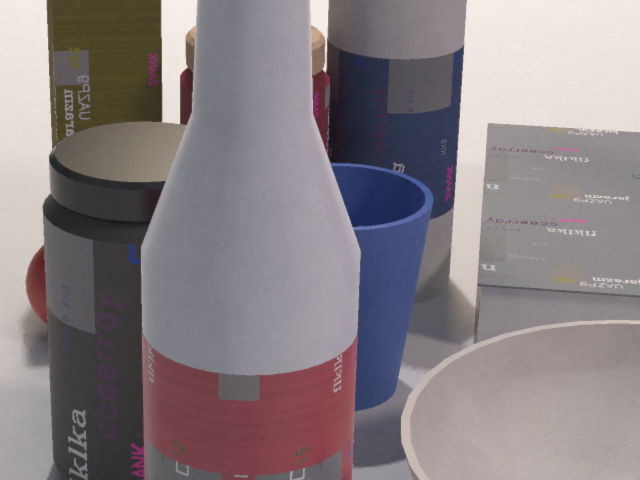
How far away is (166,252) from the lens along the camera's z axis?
0.436 meters

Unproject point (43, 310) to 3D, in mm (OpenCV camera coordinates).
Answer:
(-116, 29, 695)

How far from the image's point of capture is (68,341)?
1.862 ft

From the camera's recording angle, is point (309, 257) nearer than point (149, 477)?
Yes

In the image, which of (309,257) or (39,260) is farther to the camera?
(39,260)

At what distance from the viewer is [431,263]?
746mm

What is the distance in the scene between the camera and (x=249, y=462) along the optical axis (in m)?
0.446

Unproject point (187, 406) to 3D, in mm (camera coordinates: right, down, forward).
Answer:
(-35, 44, 444)

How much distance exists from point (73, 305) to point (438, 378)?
0.422 feet

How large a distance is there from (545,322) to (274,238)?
29.5cm

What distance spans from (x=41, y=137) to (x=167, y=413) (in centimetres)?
51.2

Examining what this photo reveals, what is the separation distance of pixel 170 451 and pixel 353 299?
6.5 centimetres

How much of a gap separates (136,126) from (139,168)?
42mm

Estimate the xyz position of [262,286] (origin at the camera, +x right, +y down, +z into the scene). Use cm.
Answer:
(-1.5, 1.2, 42.7)

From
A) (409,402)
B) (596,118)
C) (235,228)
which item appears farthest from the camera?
(596,118)

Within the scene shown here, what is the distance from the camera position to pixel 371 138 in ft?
2.351

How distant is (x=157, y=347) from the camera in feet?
1.465

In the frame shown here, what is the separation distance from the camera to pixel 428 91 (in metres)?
0.710

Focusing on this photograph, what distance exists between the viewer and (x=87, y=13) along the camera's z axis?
2.257ft

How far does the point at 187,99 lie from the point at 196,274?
0.279 meters

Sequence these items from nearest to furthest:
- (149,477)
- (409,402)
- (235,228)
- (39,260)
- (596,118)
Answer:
1. (235,228)
2. (149,477)
3. (409,402)
4. (39,260)
5. (596,118)

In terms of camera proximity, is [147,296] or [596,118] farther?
[596,118]

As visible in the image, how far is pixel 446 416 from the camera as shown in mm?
582
